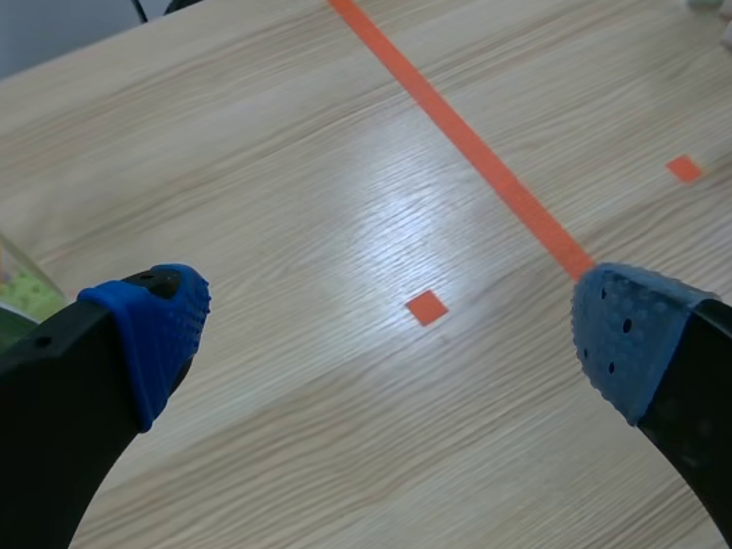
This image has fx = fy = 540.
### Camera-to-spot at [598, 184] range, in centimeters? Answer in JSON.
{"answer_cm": 37.7}

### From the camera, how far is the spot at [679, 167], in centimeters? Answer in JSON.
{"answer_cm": 37.8}

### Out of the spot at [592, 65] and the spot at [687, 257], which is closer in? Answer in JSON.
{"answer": "spot at [687, 257]"}

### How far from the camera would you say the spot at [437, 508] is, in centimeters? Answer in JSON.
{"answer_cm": 28.8}

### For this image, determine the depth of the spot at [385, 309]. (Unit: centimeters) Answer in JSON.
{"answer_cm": 34.4}

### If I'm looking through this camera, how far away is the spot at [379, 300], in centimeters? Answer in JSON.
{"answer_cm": 34.7}

